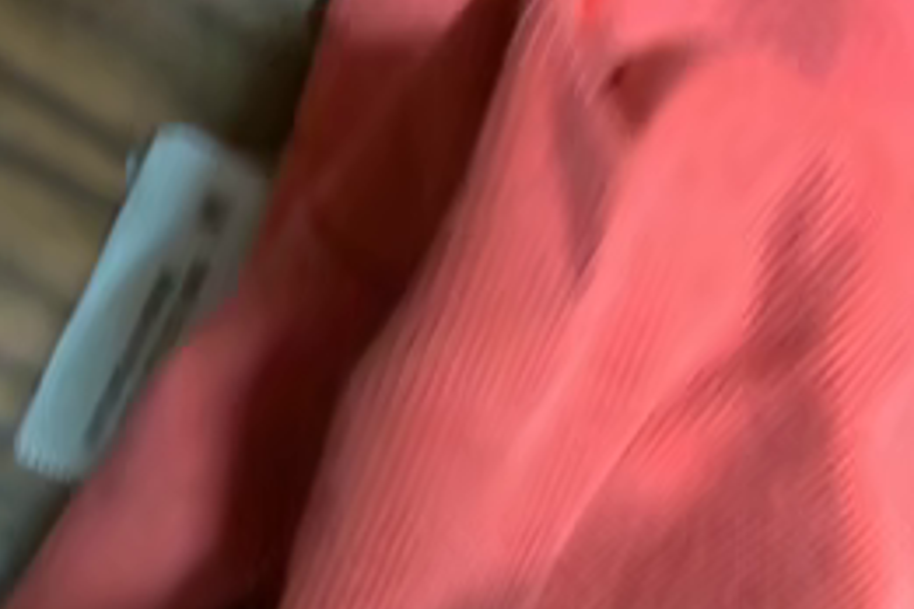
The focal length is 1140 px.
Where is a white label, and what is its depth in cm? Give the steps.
Location: (187, 225)
Edges: (73, 476), (220, 147)
Span in pixels = sqrt((220 - 73)^2 + (476 - 147)^2) = 360 px
Real span ≈ 3.2 cm
Depth = focal length * real span / span in pixels = 1140 * 3.2 / 360 = 10.1 cm
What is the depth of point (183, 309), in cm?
10.1
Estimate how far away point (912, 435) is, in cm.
11.9
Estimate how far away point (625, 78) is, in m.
0.10
